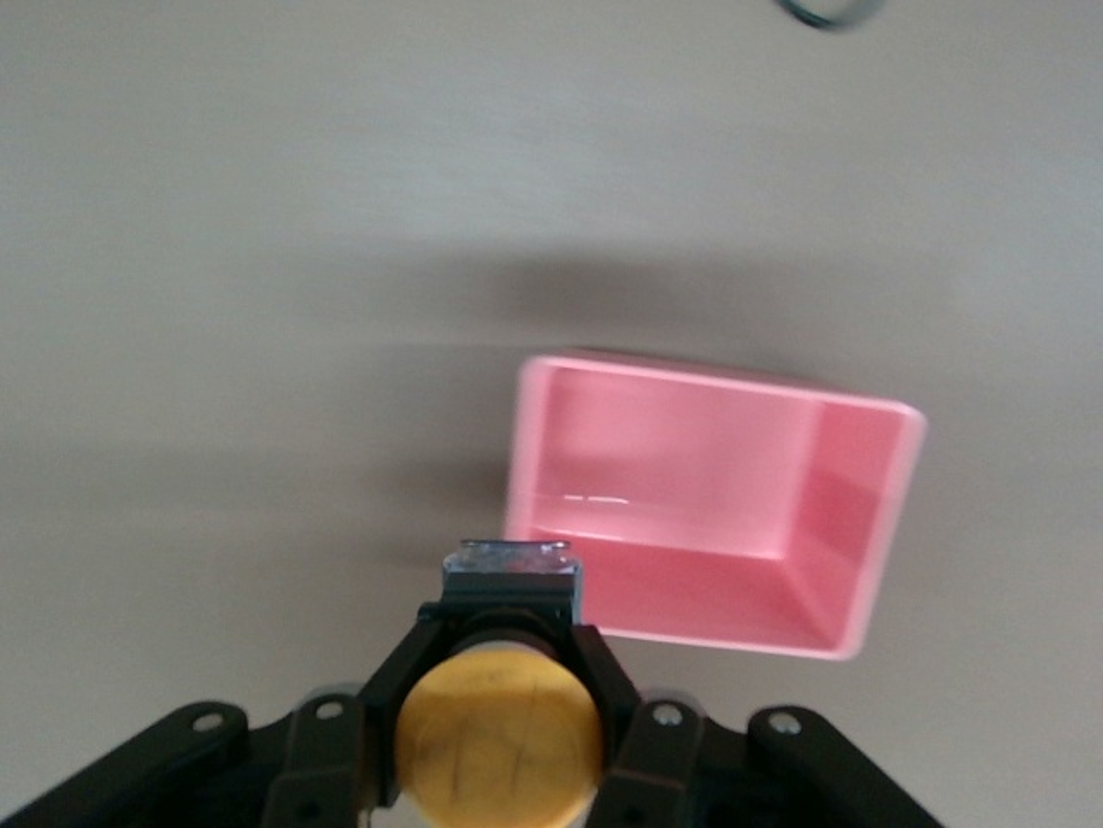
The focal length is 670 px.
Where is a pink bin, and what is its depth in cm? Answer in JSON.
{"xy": [726, 504], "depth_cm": 32.9}
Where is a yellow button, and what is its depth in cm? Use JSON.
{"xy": [500, 728], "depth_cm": 12.1}
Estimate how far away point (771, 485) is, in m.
0.33
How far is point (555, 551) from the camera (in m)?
0.19
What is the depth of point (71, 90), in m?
0.28
